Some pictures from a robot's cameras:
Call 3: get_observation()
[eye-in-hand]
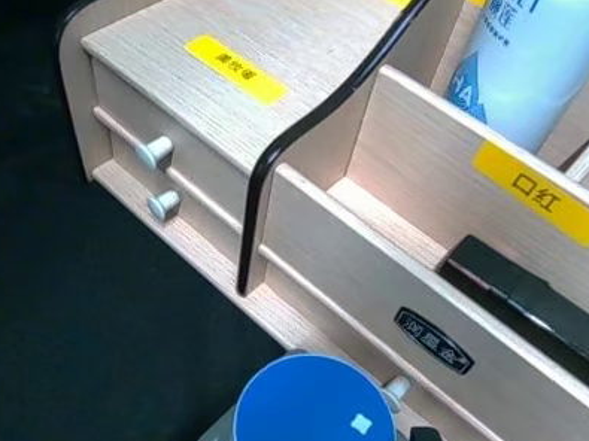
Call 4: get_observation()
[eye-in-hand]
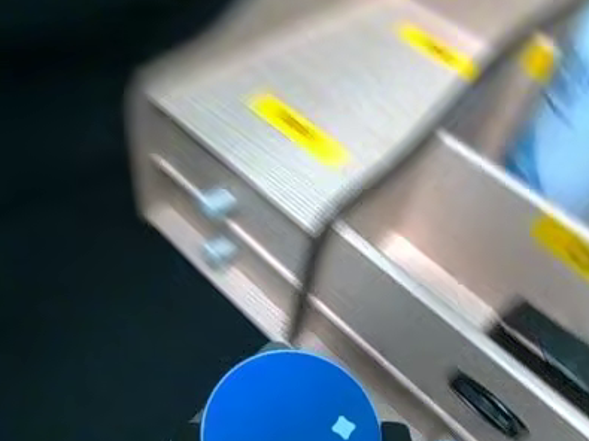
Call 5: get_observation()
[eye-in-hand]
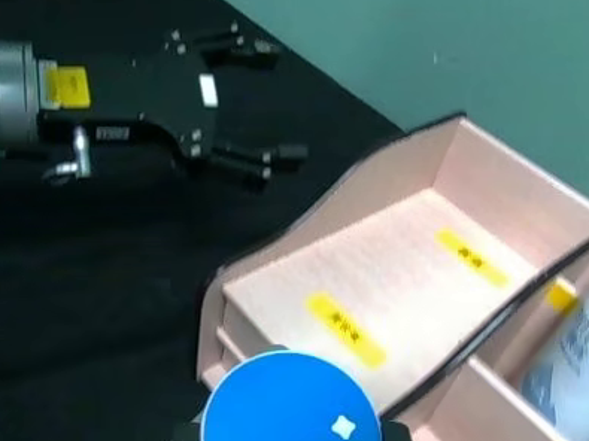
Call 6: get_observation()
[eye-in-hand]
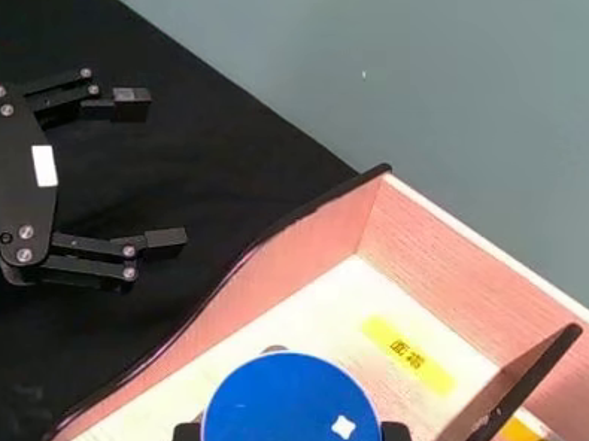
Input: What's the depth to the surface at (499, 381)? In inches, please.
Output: 10.7
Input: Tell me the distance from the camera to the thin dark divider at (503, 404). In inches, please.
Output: 8.2
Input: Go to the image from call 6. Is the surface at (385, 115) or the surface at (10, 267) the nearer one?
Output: surface at (10, 267)
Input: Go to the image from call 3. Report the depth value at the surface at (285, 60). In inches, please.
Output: 10.2
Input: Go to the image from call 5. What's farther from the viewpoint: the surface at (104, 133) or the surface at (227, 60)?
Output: surface at (227, 60)
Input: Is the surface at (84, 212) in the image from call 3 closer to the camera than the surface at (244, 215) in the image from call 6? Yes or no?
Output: Yes.
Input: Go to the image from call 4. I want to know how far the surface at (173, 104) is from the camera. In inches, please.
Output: 10.3
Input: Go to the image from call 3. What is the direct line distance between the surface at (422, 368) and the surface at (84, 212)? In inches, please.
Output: 7.2
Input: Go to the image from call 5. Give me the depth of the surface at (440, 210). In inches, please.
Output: 15.2
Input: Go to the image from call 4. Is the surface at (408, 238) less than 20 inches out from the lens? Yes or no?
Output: Yes.
